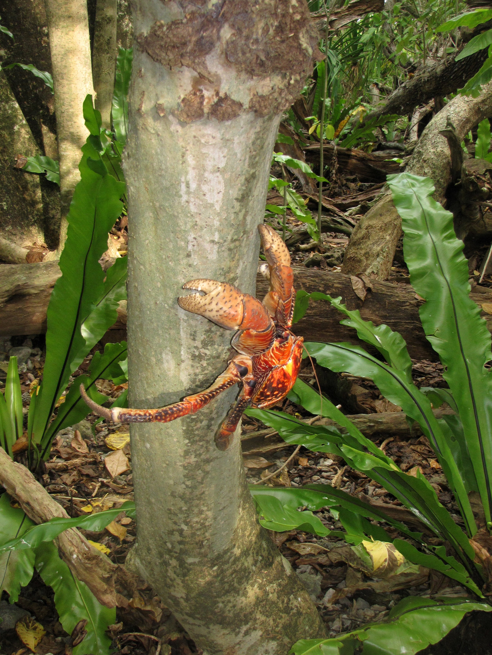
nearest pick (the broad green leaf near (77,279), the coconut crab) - the coconut crab
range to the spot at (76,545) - 93.2 cm
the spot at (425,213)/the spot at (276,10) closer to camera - the spot at (276,10)
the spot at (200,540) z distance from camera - 78.3 cm
